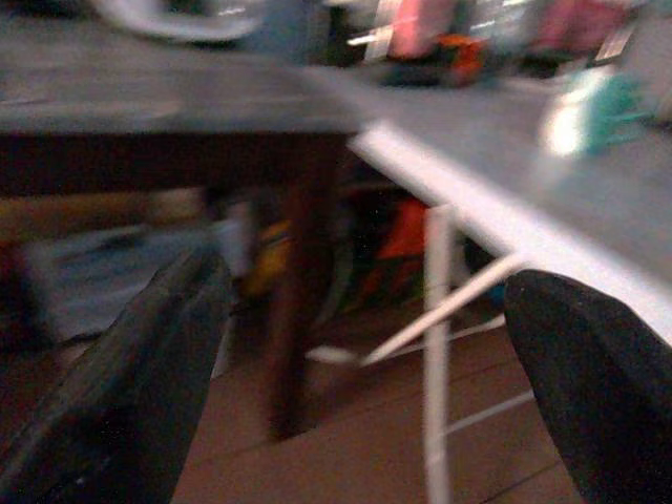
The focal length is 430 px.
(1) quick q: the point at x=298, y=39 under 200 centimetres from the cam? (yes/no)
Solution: yes
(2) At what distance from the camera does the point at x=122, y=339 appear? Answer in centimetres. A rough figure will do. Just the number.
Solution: 6
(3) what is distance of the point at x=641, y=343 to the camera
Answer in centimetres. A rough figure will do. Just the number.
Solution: 7
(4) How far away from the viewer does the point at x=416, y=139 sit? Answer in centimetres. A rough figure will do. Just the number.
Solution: 48
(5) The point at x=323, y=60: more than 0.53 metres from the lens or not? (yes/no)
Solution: yes
